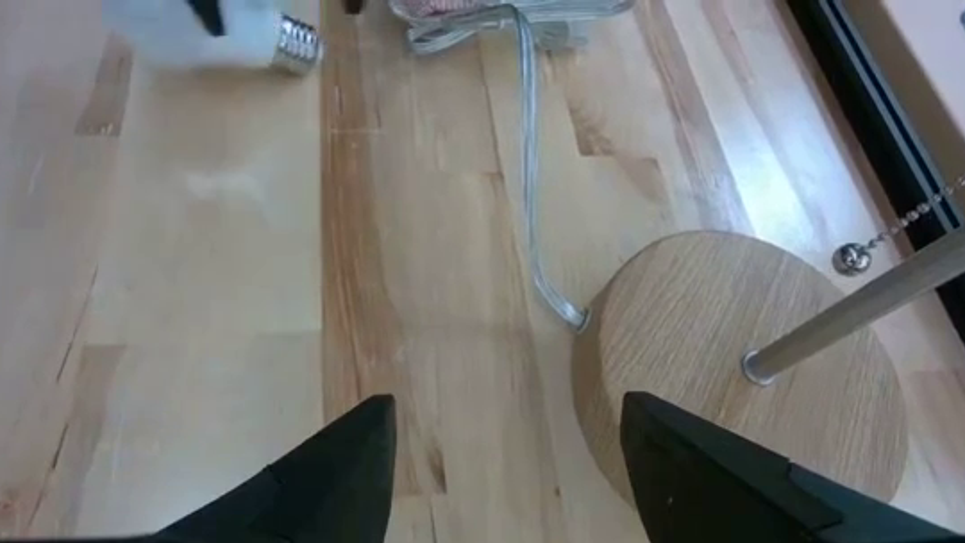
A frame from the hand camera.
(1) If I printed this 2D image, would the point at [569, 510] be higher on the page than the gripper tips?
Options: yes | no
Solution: no
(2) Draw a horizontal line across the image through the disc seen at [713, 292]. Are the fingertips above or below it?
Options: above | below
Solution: below
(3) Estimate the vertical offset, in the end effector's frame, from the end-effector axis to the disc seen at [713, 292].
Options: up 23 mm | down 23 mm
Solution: down 23 mm
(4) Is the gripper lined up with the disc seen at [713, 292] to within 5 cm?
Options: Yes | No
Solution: No
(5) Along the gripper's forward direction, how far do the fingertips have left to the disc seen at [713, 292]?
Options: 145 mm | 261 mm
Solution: 145 mm
